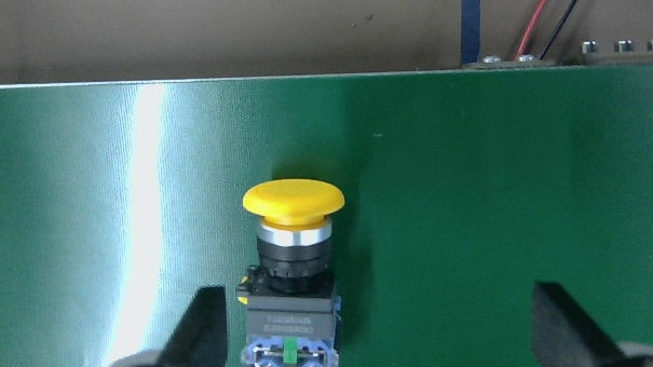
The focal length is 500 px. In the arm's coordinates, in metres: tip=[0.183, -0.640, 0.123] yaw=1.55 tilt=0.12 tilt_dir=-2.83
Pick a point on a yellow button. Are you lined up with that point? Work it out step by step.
Yellow button: pixel (295, 203)
Where the gripper would land: (372, 248)
Gap right in the picture ≈ -0.030 m
Gap up in the picture ≈ 0.024 m
Picture right, in the arm's axes = (cos(yaw), sin(yaw)) = (cos(1.55), sin(1.55)) = (0.021, 1.000)
Picture up, in the arm's axes = (-sin(yaw), cos(yaw)) = (-1.000, 0.021)
Move = gap right * picture right + gap up * picture up = -0.030 * (0.021, 1.000) + 0.024 * (-1.000, 0.021) = (-0.025, -0.029) m
New position = tip + move = (0.183, -0.640) + (-0.025, -0.029) = (0.158, -0.669) m
Length of the move = sqrt((-0.025)^2 + (-0.029)^2) = 0.038 m
Lined up (within 0.02 m)? 0.038 >= 0.02, so no
